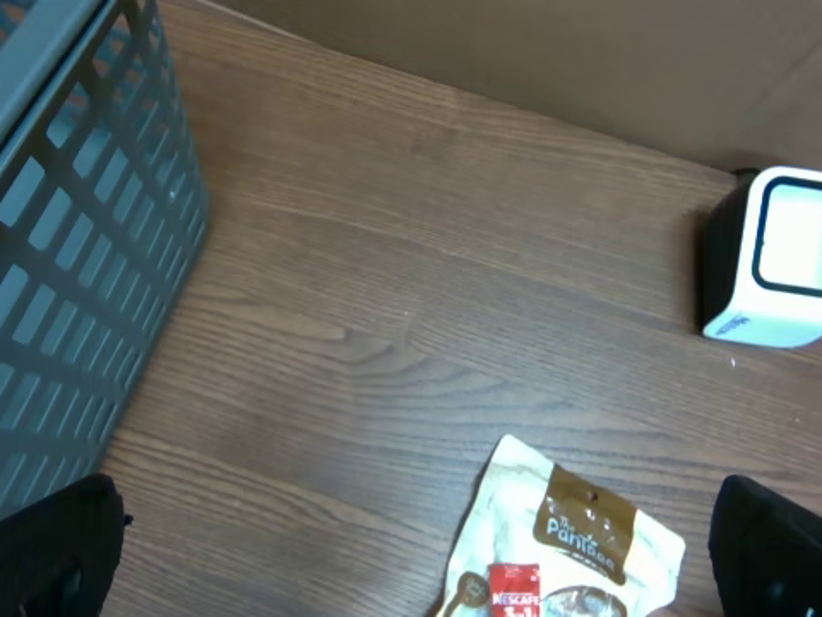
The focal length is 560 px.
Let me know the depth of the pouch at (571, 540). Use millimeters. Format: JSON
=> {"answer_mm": 381}
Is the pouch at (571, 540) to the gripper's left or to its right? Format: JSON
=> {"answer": "right"}
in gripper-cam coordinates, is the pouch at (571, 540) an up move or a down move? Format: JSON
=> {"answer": "down"}
